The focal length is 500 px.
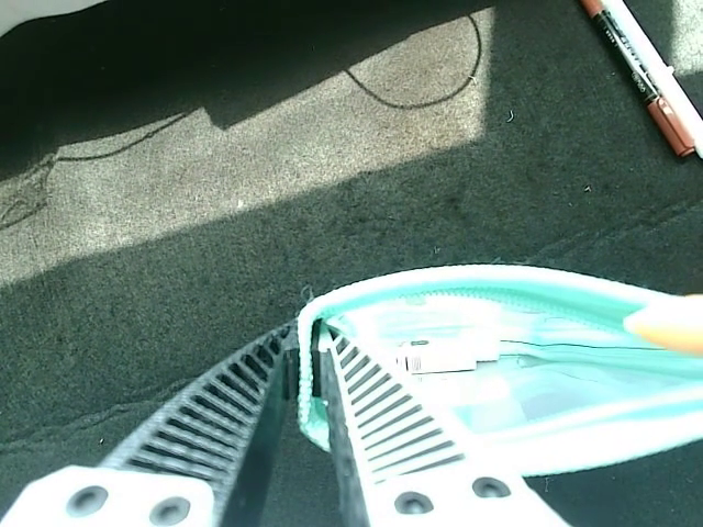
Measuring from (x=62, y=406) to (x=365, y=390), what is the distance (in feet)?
0.819

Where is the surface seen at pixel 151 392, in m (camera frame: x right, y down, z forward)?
(-0.107, 0.077, 0.283)

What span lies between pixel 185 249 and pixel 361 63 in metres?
0.145

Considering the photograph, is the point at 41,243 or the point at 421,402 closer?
the point at 421,402

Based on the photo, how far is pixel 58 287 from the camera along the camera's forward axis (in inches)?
11.19

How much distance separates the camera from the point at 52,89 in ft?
0.955

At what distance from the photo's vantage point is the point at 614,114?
0.913ft

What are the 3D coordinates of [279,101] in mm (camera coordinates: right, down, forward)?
(-34, -87, 283)

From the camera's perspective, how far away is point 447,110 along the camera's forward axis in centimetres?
27.9

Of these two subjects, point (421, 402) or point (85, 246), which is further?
point (85, 246)

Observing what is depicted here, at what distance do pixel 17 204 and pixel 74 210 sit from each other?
0.036 meters

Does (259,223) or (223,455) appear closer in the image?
(223,455)

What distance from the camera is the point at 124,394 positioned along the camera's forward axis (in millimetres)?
284

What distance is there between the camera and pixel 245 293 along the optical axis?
0.924 feet

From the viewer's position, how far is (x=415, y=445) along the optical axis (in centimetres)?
8.9

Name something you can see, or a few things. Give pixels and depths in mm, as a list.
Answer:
- worktop (219, 251): 282 mm

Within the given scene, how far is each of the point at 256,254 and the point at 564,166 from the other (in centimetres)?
17.9

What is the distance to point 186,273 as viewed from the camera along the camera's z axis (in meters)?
0.282
